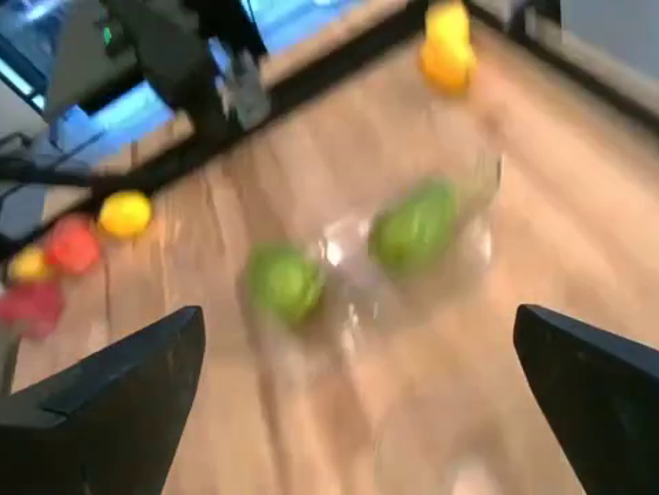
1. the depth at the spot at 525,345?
4.1 in
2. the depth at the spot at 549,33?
19.7 in
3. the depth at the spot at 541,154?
16.7 in
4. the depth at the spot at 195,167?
25.7 in
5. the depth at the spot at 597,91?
17.2 in
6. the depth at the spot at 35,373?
21.3 in
